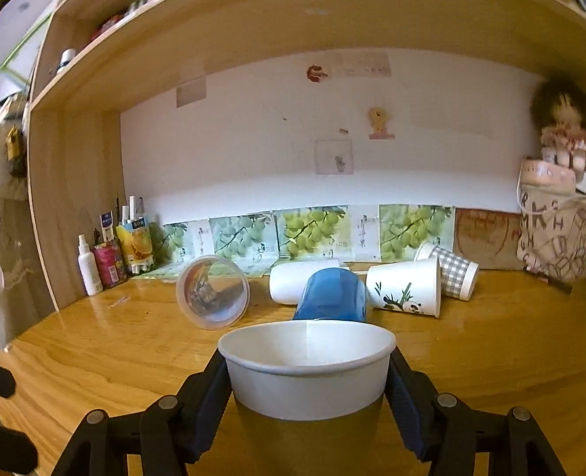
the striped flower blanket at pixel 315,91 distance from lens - striped flower blanket not visible
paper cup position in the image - 309,410
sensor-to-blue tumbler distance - 0.246 m
